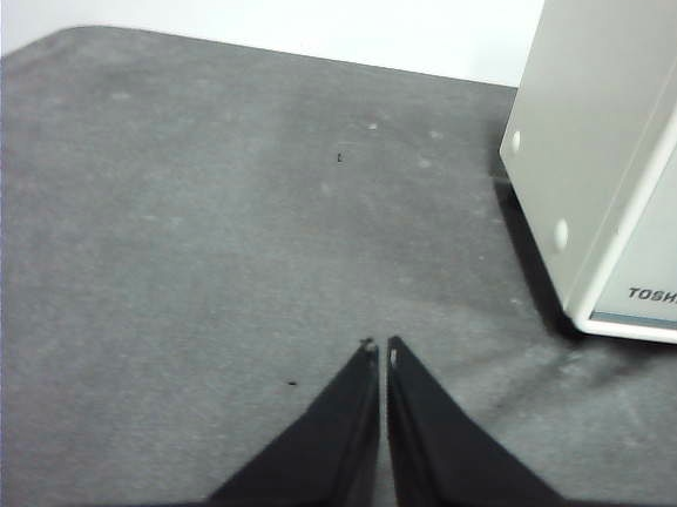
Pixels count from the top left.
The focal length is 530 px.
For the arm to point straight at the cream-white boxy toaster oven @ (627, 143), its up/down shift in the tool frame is 2.2 cm up.
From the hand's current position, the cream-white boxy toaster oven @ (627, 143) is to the right.
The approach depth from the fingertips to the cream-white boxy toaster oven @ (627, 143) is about 13.2 cm.
